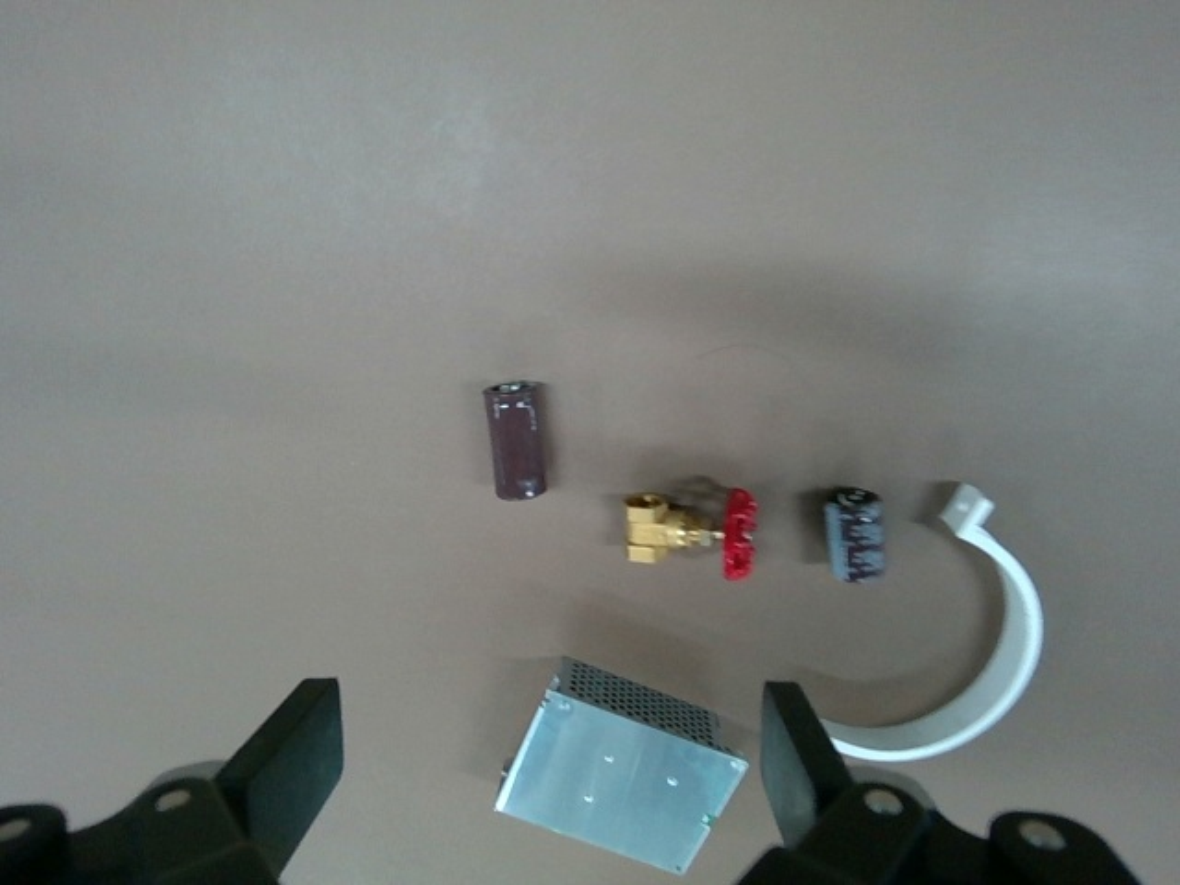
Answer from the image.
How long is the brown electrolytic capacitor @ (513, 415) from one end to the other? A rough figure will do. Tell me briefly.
64 mm end to end.
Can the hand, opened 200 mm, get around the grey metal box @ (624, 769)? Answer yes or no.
Yes.
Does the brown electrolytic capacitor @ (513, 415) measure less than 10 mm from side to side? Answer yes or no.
No.
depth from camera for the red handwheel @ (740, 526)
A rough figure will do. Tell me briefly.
I'd say 381 mm.
